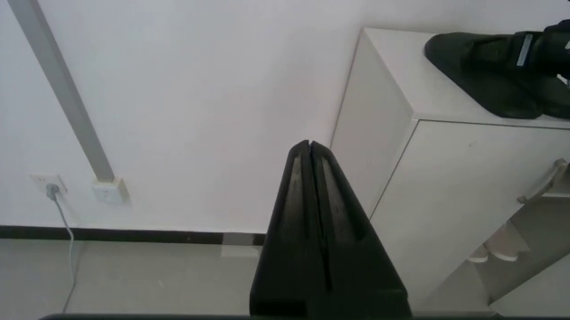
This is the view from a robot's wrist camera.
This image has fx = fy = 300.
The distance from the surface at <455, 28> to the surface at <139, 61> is 23.3 in.
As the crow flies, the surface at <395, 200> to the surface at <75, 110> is 24.8 in.
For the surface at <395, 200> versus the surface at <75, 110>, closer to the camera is the surface at <395, 200>.
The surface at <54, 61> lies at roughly 20.8 in from the camera.
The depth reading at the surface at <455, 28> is 21.4 in.
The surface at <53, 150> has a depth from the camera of 26.4 in.
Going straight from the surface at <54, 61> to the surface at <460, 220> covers 29.7 in.
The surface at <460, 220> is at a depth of 18.2 in.
